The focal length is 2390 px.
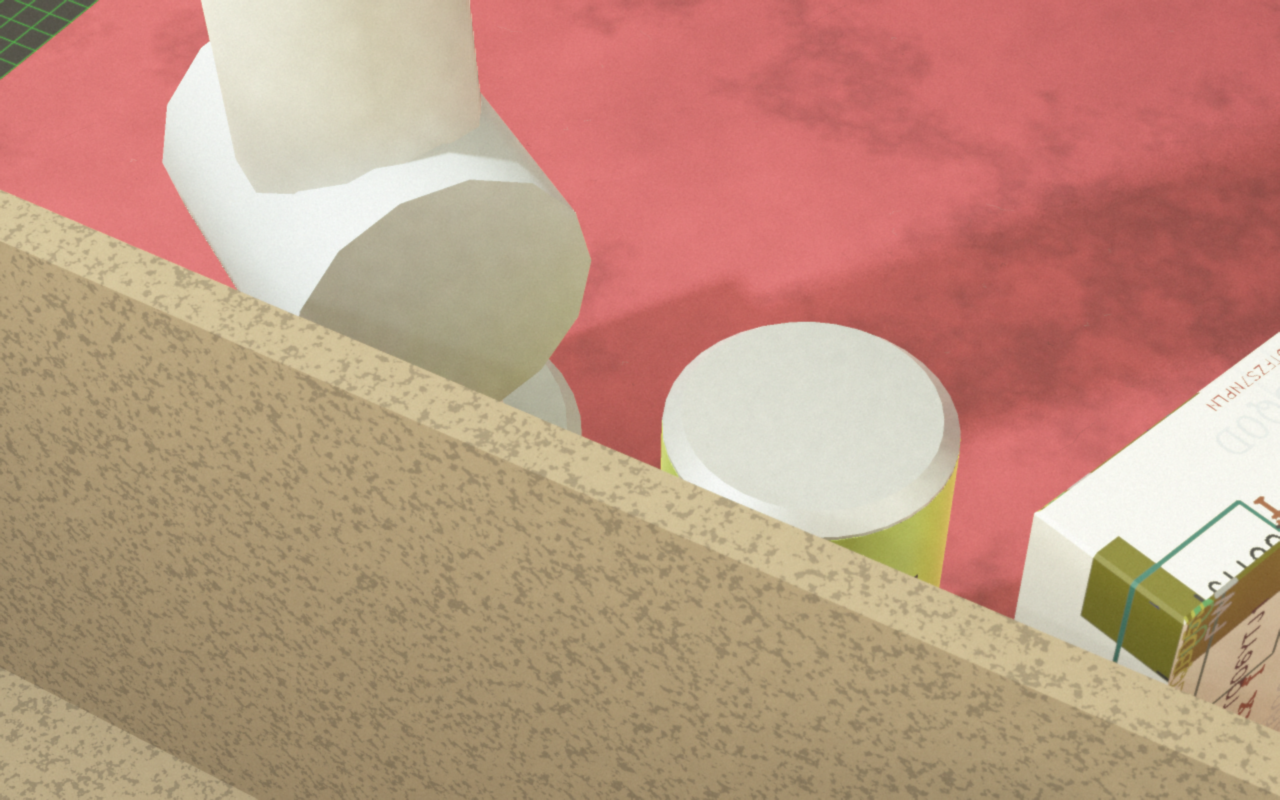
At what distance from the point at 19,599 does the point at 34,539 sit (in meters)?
0.031

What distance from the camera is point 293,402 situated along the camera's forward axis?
47.5cm

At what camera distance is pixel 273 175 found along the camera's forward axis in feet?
1.799

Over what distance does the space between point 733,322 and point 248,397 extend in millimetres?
265

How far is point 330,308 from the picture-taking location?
543mm

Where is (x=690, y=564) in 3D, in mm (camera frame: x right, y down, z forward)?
(9, 30, 441)

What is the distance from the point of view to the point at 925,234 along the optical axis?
0.752 m

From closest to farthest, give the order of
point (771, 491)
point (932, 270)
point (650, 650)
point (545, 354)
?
point (650, 650) < point (771, 491) < point (545, 354) < point (932, 270)

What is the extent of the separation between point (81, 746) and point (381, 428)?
18.9 centimetres

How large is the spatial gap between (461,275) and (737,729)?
14.3 centimetres

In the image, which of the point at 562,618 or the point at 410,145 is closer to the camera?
the point at 562,618

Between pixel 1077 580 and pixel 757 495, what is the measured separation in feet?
0.290

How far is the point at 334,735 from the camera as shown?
0.555 metres

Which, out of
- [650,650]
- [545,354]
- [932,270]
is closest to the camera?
[650,650]

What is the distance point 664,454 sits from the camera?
0.528 metres

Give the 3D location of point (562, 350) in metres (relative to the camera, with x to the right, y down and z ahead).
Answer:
(-0.023, -0.015, 0.714)

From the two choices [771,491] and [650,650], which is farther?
[771,491]

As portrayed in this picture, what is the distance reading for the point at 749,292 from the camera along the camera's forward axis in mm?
732

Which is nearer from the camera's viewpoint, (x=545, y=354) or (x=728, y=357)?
(x=728, y=357)

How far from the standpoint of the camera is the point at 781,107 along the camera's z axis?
796 mm

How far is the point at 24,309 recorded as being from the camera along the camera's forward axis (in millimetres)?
505

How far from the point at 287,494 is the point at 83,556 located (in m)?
0.088

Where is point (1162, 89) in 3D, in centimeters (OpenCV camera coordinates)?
(17.6, -10.4, 80.4)
